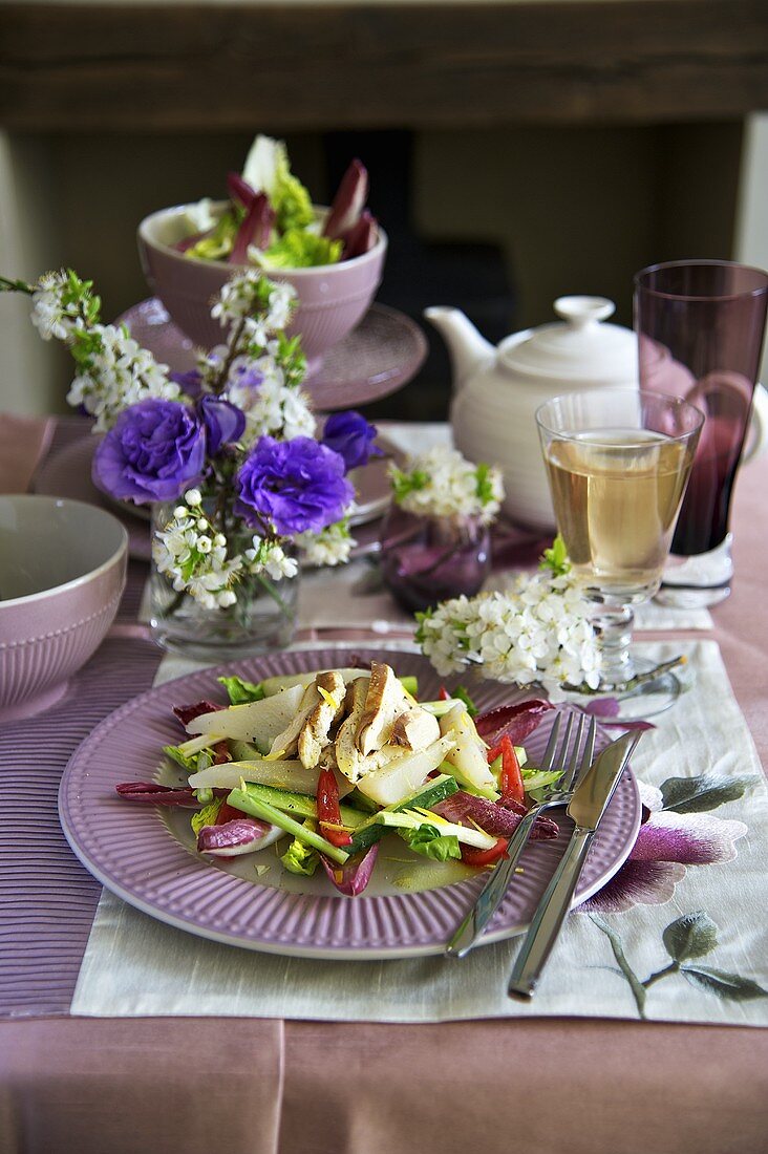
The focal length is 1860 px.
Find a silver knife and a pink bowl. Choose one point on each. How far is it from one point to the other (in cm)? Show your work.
Silver knife: at (570, 863), depth: about 78.9 cm
Pink bowl: at (207, 278), depth: about 110.9 cm
Difference across the image: about 35.1 cm
Depth difference = 110.9 - 78.9 = 32.0 cm
Distance = sqrt(difference across the image^2 + depth difference^2) = sqrt(35.1^2 + 32.0^2) = 47.5 cm
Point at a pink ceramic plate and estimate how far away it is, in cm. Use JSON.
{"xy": [281, 896], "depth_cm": 78.8}
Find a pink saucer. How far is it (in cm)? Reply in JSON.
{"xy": [135, 519], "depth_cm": 112.2}
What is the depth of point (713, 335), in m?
1.048
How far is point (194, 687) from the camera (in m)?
0.929
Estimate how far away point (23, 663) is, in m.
0.910
